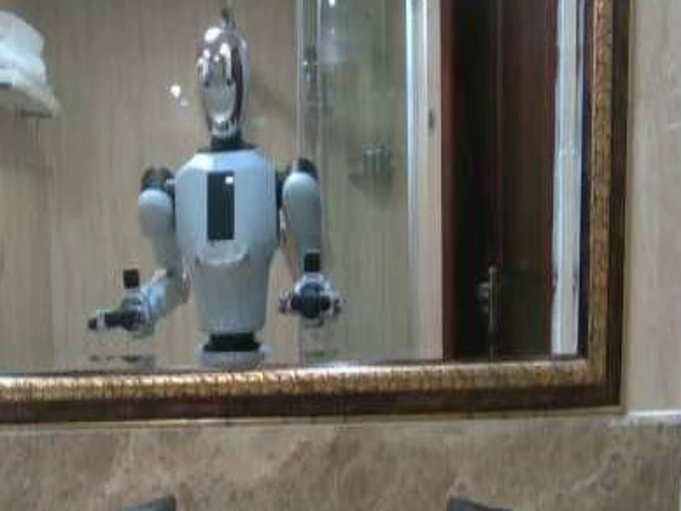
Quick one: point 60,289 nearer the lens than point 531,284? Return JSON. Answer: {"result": false}
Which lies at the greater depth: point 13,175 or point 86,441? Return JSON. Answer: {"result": "point 13,175"}
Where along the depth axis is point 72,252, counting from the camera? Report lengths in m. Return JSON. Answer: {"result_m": 2.94}
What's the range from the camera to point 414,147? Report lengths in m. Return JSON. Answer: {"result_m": 2.39}
